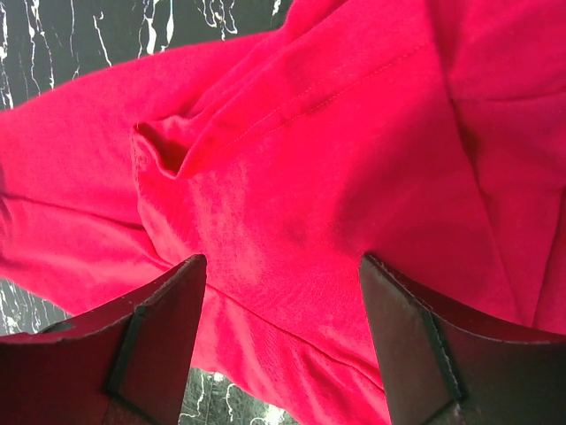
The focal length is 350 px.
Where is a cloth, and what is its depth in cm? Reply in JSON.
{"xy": [393, 130], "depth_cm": 12.3}
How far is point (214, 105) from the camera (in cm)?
15.9
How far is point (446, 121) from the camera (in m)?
0.116
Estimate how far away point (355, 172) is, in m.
0.132
